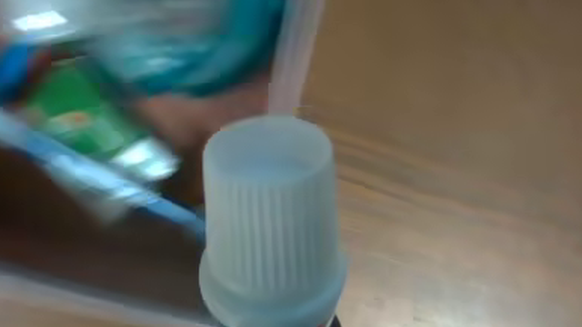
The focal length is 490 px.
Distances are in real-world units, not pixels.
**Tell me the distance between pixel column 492, row 196 and pixel column 343, row 12.**
About 5.8 inches

**Is pixel column 107, row 116 at a shallower depth than pixel column 178, row 318?**
No

**what is distance of pixel column 492, row 196 to the camera**
About 12.3 inches

**Okay, pixel column 513, row 294 versus pixel column 248, row 139: which one's closer to the camera?**
Pixel column 248, row 139

**Find the depth of pixel column 226, row 279.**
About 2.8 inches

**So how far away from us is pixel column 343, row 12 in this picture?**
About 11.8 inches

